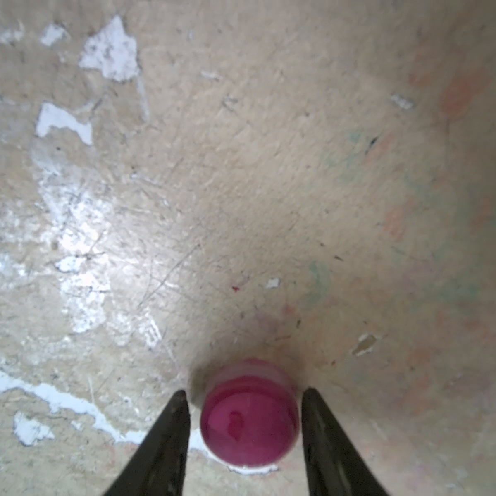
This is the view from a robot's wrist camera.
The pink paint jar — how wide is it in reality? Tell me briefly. About 3.1cm, judging by the image.
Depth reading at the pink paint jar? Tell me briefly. 8.6cm from the camera.
